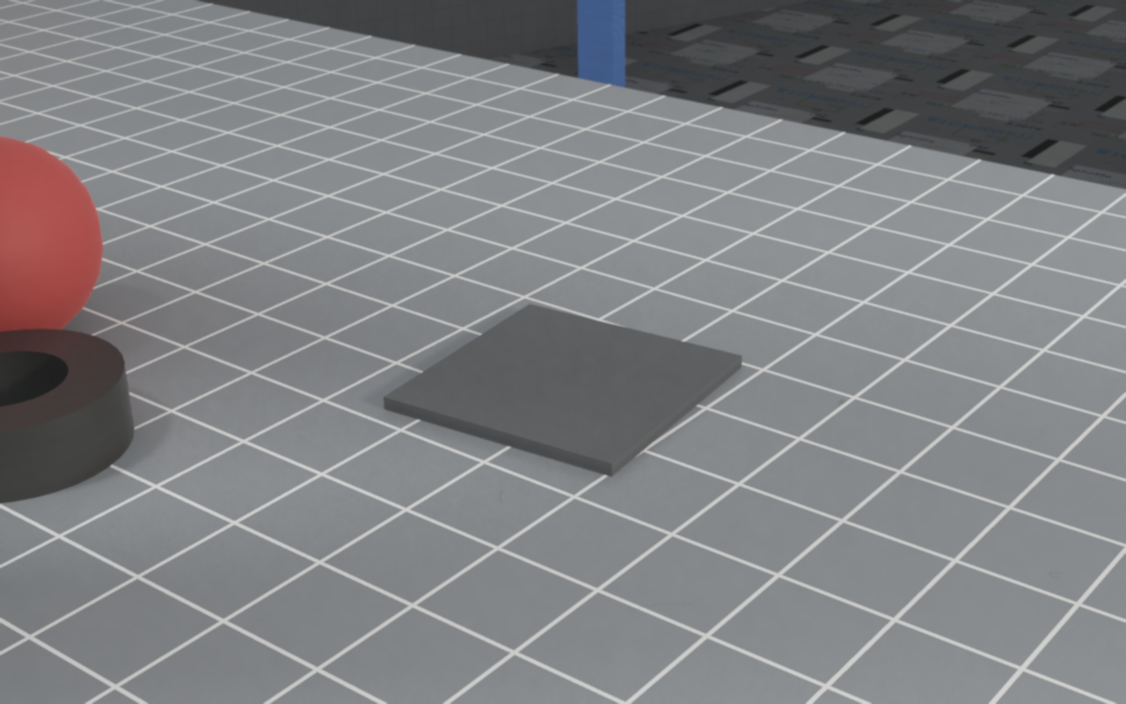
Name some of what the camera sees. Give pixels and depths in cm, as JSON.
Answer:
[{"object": "tile", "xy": [566, 387], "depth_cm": 43.7}]

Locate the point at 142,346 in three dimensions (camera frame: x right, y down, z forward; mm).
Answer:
(-121, -2, 474)

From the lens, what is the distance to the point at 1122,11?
3670mm

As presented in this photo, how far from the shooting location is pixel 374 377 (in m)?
0.454

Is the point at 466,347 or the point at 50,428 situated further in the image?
the point at 466,347

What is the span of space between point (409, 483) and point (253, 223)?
0.190 meters

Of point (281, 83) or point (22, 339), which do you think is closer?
point (22, 339)

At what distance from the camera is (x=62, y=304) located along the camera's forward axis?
0.457 m

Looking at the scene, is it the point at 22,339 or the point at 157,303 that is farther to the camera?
the point at 157,303

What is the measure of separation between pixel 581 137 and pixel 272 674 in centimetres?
34.8

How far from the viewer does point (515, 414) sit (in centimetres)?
42.4

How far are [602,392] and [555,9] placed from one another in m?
3.098

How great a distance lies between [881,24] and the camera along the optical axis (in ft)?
11.819

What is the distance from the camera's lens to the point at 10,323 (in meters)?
0.449

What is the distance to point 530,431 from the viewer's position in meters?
0.416

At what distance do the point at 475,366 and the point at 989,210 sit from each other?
0.209m

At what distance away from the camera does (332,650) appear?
339 mm

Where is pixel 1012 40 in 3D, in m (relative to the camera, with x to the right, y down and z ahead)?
(0.947, -0.657, 3.466)
